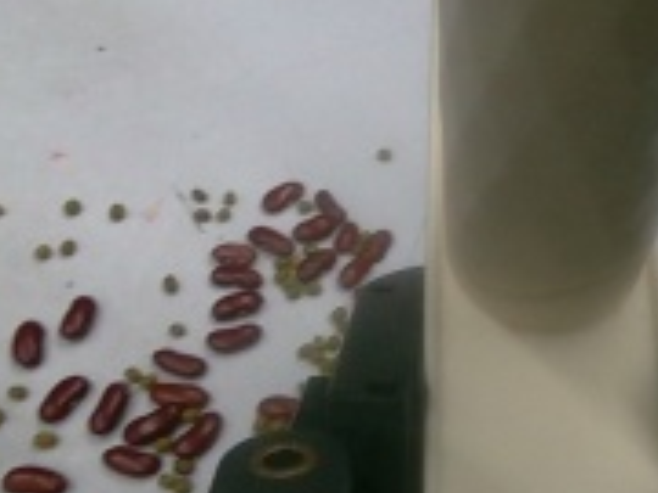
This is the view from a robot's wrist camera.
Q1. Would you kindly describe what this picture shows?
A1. Red kidney beans and small round green beans are scattered on a white surface, with a dark gripper part at the bottom and a blurry grey cylindrical shape on a pale background at the right.

Q2. Can you estimate how far pixel <268, 71> is from the red beans at <151, 399> in millimetres?
A2. 159 millimetres

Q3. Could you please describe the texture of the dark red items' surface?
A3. Their surface looks smooth and slightly glossy, with pale highlights.

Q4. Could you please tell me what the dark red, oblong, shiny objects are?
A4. Red kidney beans

